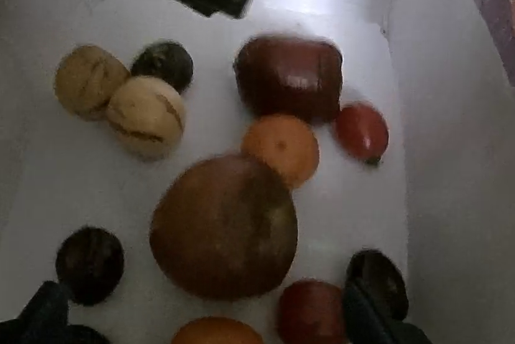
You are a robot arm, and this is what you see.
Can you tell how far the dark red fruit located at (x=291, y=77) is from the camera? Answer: 18.8 centimeters
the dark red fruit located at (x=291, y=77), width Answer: 5.9 centimeters
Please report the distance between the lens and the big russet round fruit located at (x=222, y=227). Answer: 14.6 centimeters
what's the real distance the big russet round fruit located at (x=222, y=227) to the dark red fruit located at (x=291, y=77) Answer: 9.1 centimeters
